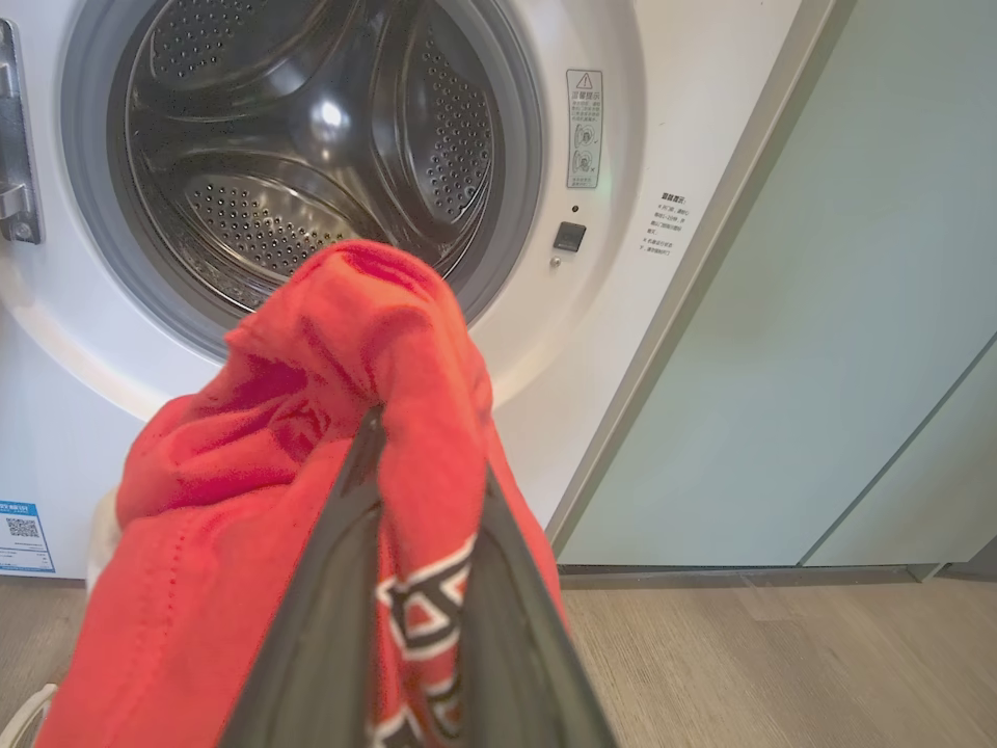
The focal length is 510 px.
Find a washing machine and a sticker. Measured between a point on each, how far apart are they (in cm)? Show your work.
Washing machine: at (113, 154), depth ≈ 33.9 cm
Sticker: at (584, 79), depth ≈ 34.8 cm
Difference in the image plane ≈ 32.4 cm
Depth difference = 34.8 - 33.9 = 0.9 cm
Distance = sqrt(difference in the image plane^2 + depth difference^2) = sqrt(32.4^2 + 0.9^2) = 32.4 cm
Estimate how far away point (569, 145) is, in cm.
37.4
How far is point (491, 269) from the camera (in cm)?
42.1
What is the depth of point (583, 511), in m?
0.59
